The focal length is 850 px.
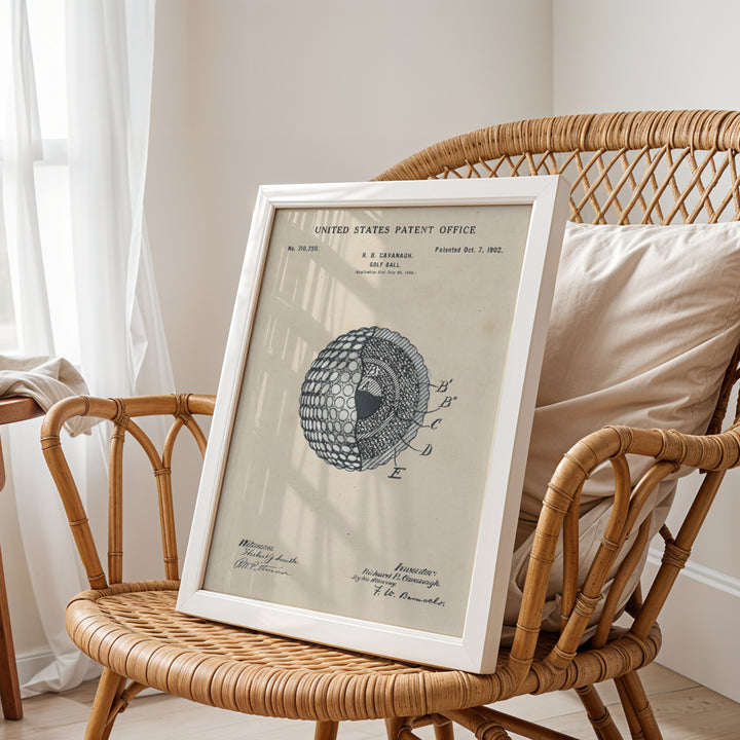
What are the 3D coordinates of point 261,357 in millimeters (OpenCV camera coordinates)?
(-135, -16, 1059)

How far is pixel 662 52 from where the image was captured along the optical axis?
180cm

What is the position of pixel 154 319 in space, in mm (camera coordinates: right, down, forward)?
(-444, -105, 1752)

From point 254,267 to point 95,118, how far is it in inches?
31.3

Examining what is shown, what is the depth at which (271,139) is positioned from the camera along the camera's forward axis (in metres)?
1.90

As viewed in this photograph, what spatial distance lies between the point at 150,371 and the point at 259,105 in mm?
637

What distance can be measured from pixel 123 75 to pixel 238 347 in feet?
2.93

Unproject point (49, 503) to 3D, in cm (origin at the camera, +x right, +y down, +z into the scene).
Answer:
(-64, 27, 170)

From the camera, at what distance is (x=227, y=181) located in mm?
1888

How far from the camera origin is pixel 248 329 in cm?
107

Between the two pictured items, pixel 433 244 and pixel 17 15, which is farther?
pixel 17 15

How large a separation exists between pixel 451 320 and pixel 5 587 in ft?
3.88

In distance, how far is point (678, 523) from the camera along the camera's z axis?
5.83ft

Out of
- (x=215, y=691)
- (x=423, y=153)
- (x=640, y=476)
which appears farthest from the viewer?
(x=423, y=153)

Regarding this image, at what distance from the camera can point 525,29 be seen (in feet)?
6.89

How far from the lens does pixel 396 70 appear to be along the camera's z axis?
1987 millimetres

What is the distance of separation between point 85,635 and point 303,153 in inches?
50.6

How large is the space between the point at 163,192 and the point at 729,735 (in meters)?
1.55

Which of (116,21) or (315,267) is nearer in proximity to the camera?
(315,267)

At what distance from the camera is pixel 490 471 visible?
873 millimetres

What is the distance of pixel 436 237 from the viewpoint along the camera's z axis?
990mm

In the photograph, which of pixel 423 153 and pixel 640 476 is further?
pixel 423 153

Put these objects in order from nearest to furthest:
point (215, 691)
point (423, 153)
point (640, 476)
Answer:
1. point (215, 691)
2. point (640, 476)
3. point (423, 153)
